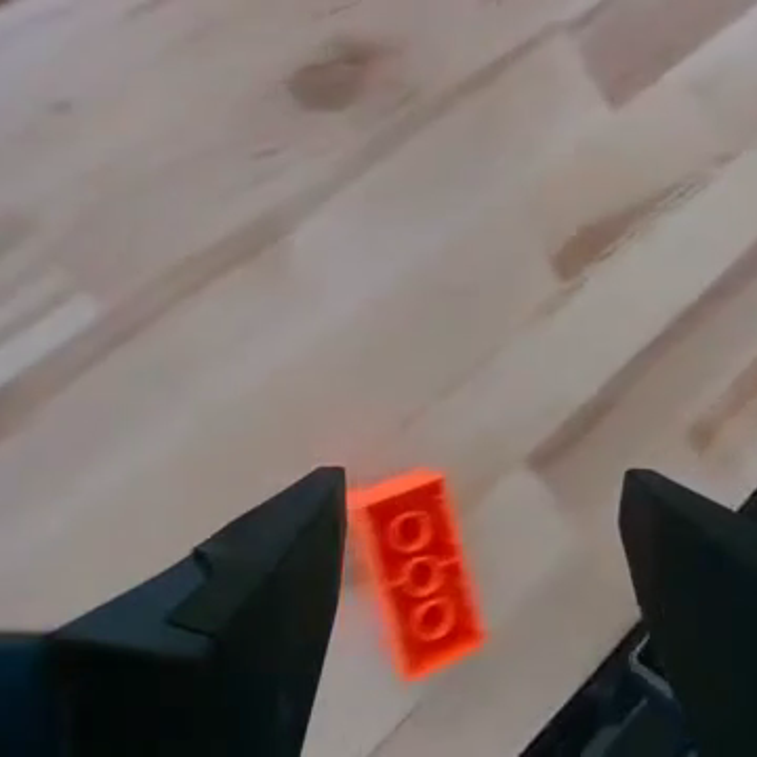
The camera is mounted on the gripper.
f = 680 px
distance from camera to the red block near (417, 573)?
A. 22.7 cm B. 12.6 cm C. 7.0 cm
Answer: A
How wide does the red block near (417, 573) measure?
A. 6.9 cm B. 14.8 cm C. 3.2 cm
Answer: C
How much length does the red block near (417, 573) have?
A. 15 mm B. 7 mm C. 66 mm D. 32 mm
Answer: C
